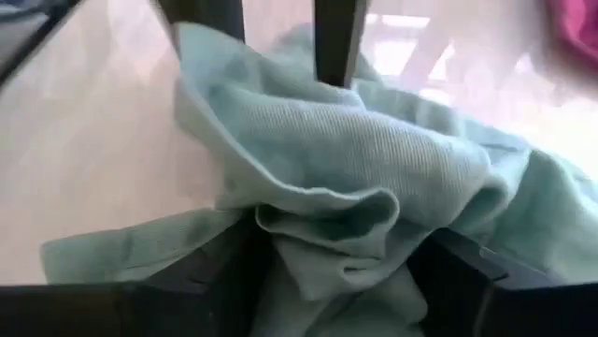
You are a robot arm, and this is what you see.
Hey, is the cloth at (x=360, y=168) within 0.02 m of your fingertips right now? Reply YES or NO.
NO.
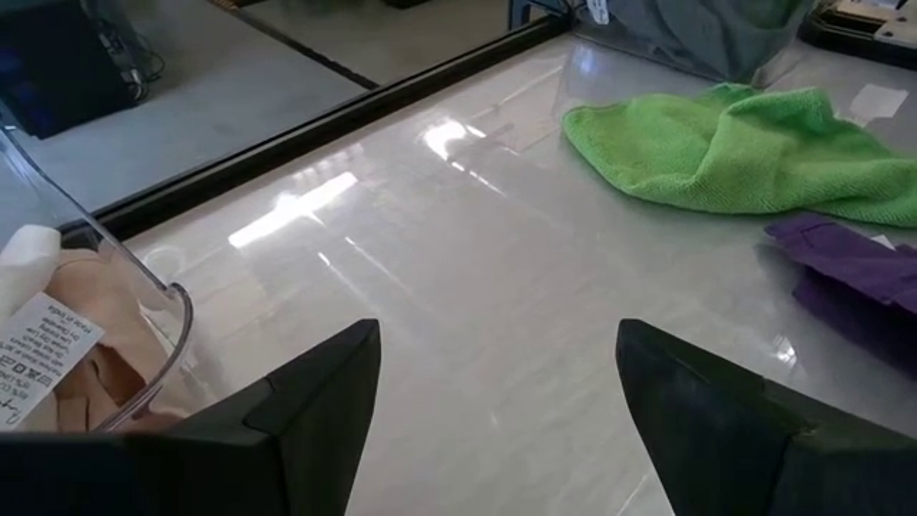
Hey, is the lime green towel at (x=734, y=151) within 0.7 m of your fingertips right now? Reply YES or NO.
YES.
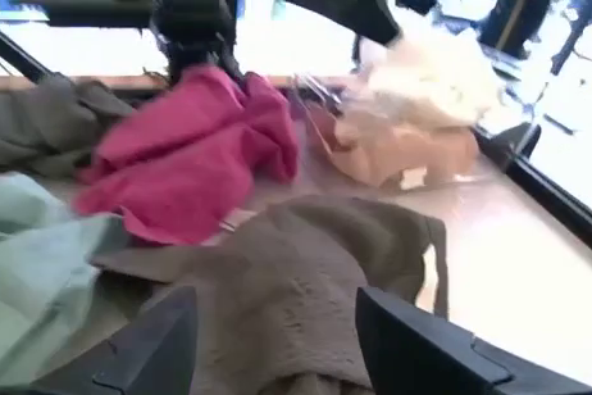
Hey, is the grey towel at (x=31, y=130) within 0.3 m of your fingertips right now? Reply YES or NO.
NO.
